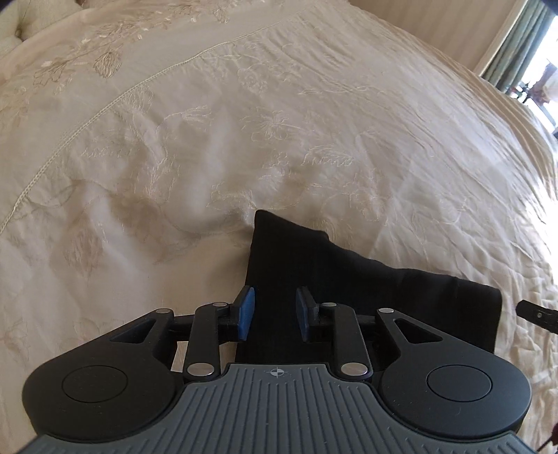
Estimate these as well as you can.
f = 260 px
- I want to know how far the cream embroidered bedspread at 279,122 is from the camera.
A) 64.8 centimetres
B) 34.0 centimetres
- B
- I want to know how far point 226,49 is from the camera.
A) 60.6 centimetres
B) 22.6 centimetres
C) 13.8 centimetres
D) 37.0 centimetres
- D
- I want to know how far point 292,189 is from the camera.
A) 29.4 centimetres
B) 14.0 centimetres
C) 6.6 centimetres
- A
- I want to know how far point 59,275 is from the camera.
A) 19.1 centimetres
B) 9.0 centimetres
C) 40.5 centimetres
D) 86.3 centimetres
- A
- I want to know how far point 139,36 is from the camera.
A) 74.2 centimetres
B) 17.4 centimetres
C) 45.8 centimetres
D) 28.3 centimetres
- D
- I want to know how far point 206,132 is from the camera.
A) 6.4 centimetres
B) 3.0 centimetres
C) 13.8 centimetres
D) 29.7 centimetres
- D
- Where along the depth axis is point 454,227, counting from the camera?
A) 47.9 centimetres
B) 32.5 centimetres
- B
